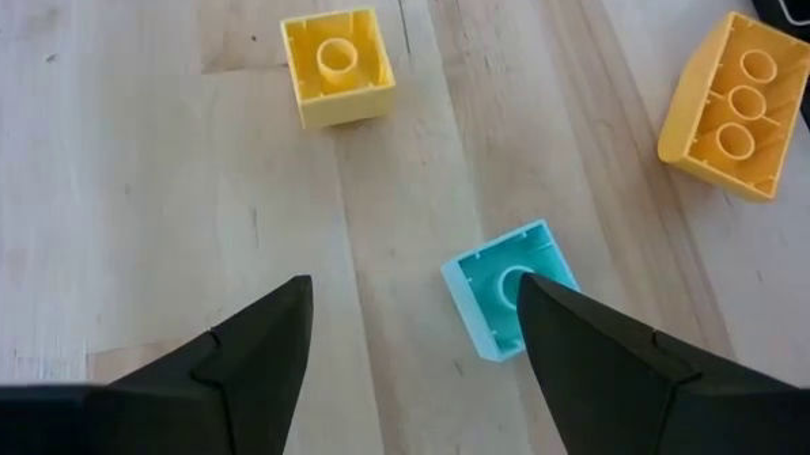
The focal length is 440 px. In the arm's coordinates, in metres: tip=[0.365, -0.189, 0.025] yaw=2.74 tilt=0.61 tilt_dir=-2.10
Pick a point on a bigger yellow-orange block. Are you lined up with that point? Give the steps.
Bigger yellow-orange block: at (737, 102)
Going straight down, the gripper lands at: (399, 301)
Error right in the image ≈ 0.117 m
Error up in the image ≈ 0.066 m
Image right, in the arm's axes = (cos(yaw), sin(yaw)) = (cos(2.74), sin(2.74)) = (-0.920, 0.391)
Image up, in the arm's axes = (-sin(yaw), cos(yaw)) = (-0.391, -0.920)
Move = error right × image right + error up × image up = 0.117 × (-0.920, 0.391) + 0.066 × (-0.391, -0.920) = (-0.133, -0.015) m
Goal = tip + move = (0.365, -0.189) + (-0.133, -0.015) = (0.232, -0.204) m
Distance to move = √((-0.133)² + (-0.015)²) = 0.134 m
Lined up (within 0.02 m)? 0.134 ≥ 0.02, so no
